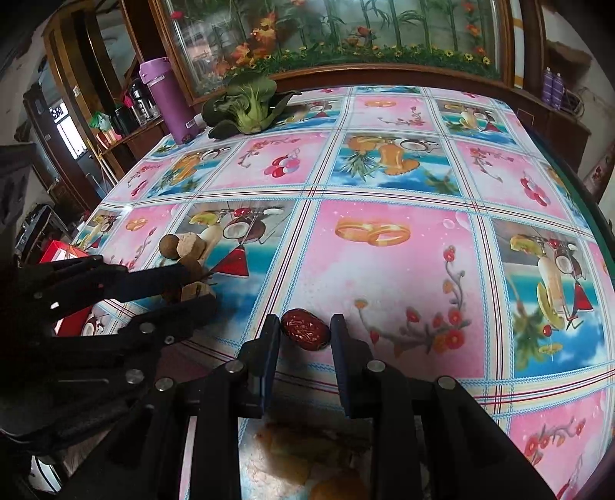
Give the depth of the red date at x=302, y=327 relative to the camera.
11.7 cm
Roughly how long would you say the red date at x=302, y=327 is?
2.7 cm
